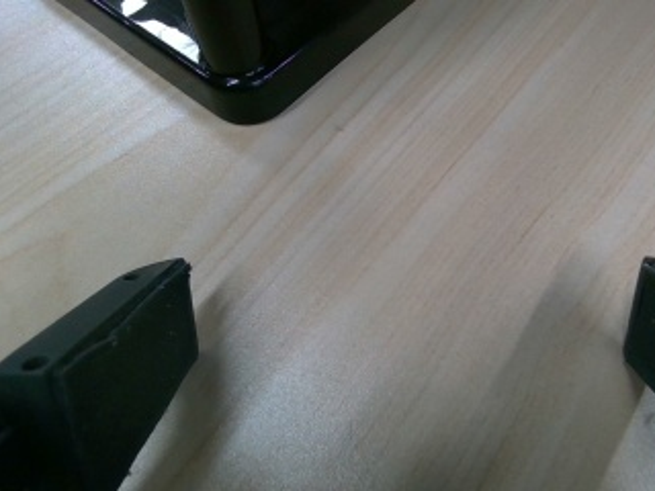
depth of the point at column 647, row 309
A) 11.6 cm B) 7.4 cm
B
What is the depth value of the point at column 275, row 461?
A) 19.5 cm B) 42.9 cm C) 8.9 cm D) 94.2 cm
C
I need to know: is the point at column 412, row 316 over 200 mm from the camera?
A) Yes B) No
B
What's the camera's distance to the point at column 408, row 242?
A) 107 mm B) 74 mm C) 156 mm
A
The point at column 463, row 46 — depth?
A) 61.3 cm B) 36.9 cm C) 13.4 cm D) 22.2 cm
C
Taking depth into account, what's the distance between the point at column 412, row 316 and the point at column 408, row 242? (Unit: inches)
0.7 in
